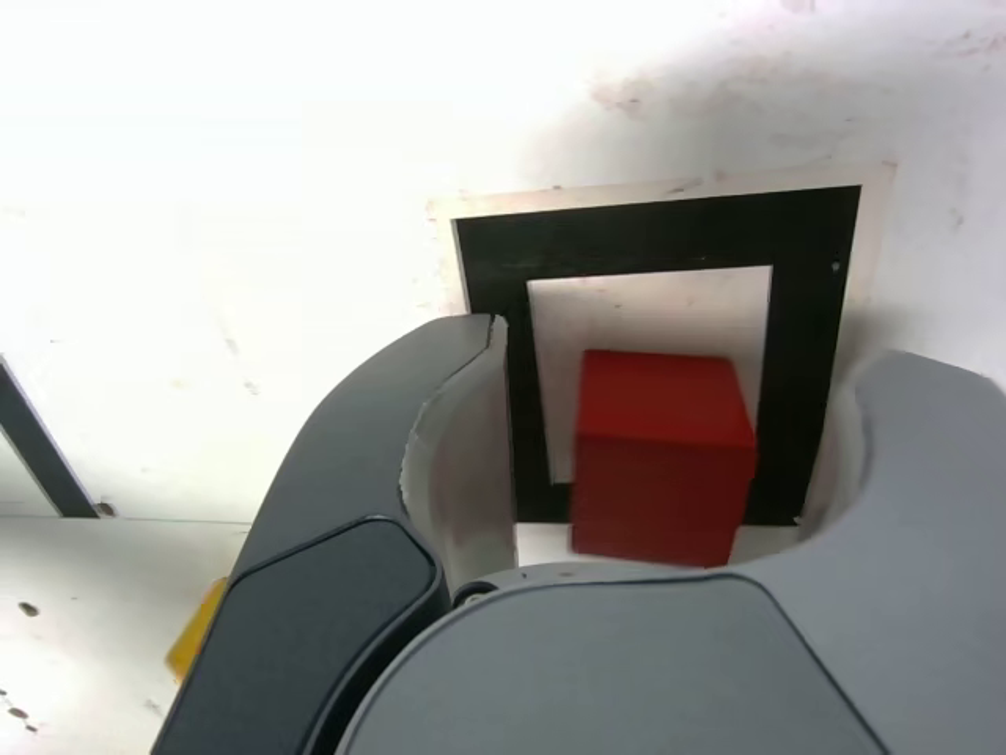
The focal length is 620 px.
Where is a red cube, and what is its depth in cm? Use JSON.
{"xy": [665, 436], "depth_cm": 13.8}
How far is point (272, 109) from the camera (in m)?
0.152
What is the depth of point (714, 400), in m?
0.150
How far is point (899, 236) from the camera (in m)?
0.144
